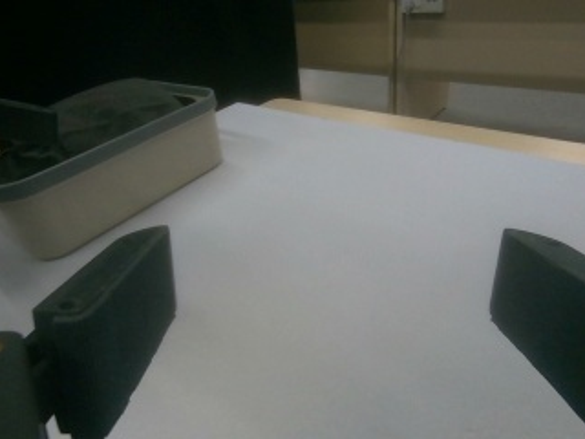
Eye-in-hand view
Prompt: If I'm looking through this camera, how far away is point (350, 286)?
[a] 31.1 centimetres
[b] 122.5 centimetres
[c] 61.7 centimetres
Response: [a] 31.1 centimetres

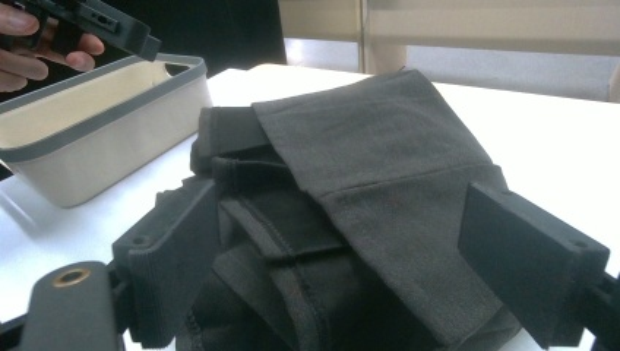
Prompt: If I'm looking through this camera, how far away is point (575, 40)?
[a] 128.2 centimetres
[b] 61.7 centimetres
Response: [a] 128.2 centimetres

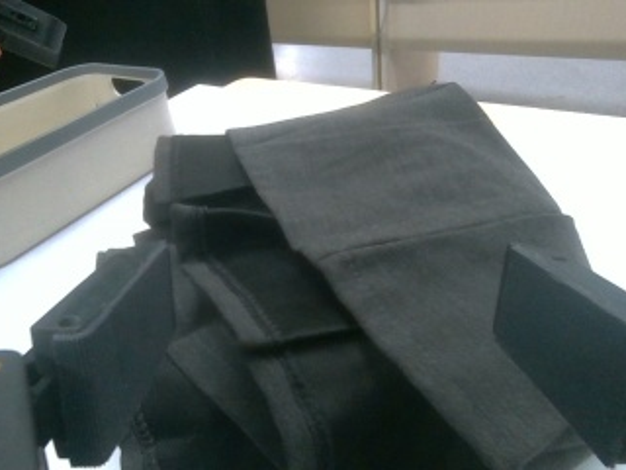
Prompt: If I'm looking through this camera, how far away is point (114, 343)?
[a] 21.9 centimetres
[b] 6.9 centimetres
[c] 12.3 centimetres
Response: [b] 6.9 centimetres

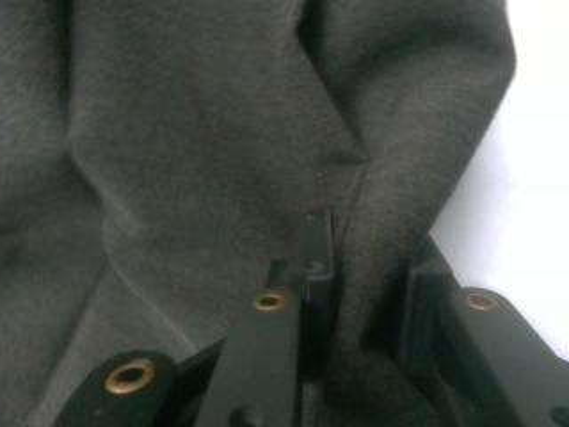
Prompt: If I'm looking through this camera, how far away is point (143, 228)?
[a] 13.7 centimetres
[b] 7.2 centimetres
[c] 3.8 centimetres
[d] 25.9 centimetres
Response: [a] 13.7 centimetres

